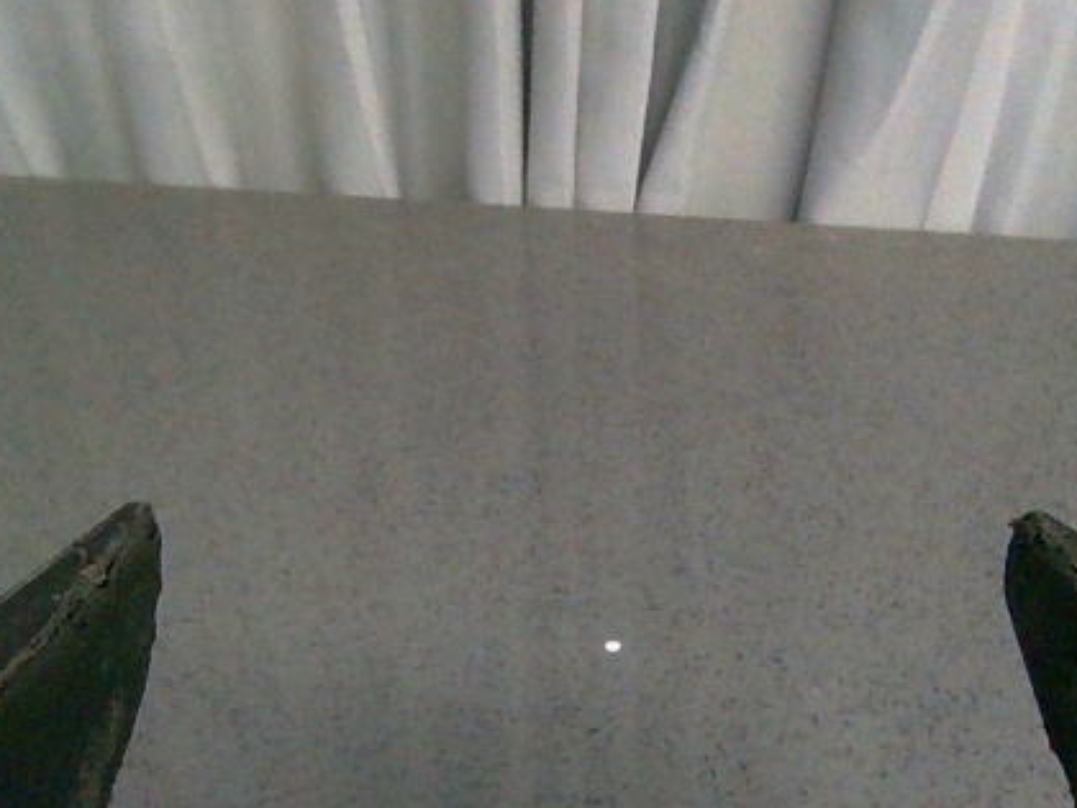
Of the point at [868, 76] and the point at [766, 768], the point at [766, 768] is lower.
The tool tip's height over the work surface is 0.23 metres.
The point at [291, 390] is 0.00 metres above the work surface.
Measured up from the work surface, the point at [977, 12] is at 0.14 metres.
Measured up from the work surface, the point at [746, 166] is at 0.03 metres.
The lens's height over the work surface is 0.31 metres.
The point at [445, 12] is 0.12 metres above the work surface.
